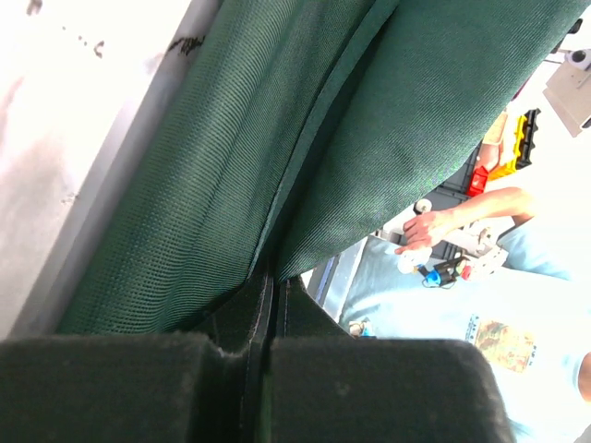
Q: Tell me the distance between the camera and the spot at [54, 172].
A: 4.9cm or so.
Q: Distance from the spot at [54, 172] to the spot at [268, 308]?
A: It comes to 6.1cm.
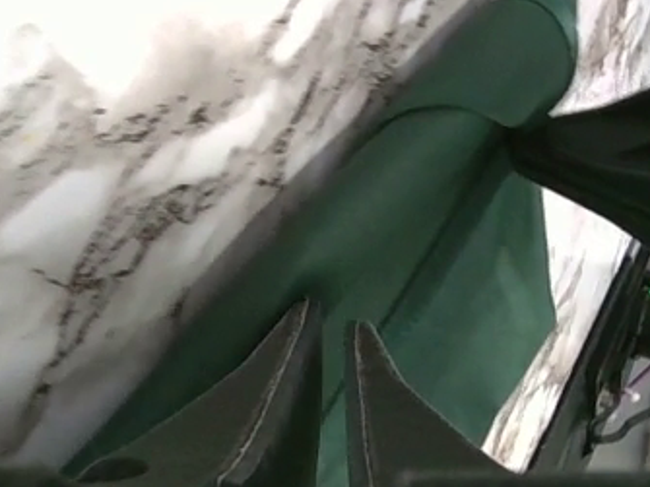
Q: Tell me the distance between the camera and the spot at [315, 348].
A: 14.4cm or so.
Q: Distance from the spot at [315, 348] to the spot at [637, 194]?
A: It comes to 12.2cm.
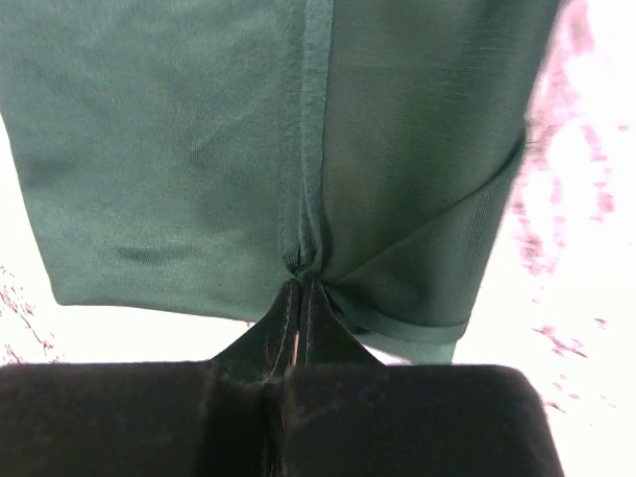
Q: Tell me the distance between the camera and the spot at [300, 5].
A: 11.5cm or so.
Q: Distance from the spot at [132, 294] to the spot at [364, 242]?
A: It comes to 9.9cm.
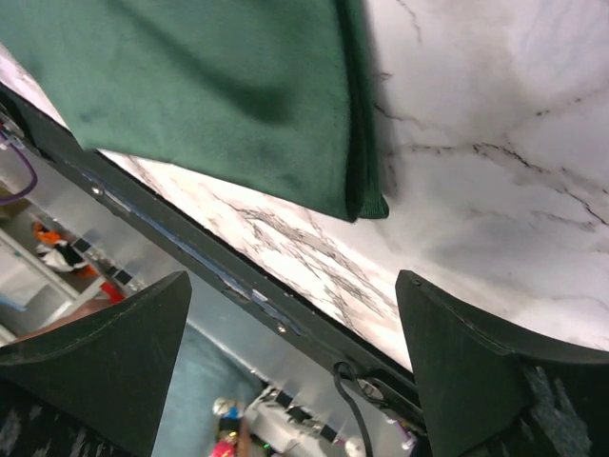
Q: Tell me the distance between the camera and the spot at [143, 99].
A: 18.4cm or so.
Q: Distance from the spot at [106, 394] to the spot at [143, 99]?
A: It comes to 14.5cm.
